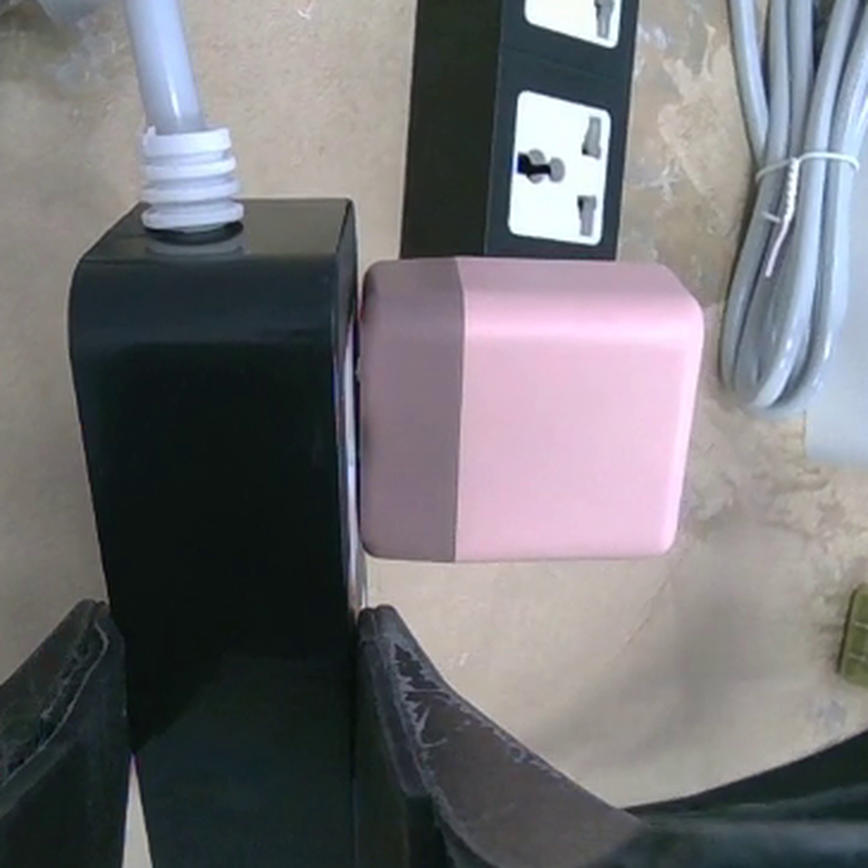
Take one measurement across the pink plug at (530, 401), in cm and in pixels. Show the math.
True size ~ 4.2 cm
Edge pixels: (530, 261), (530, 559)
Size in the image = 559 - 261 = 298 px
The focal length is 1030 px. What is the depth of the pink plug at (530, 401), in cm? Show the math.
Depth = focal length * true size / size in the image = 1030 * 4.2 / 298 = 14.5 cm
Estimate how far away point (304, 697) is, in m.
0.134
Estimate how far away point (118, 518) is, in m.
0.125
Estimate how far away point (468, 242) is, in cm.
24.8
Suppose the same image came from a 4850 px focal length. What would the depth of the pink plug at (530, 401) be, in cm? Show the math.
Depth = focal length * true size / size in the image = 4850 * 4.2 / 298 = 68.4 cm
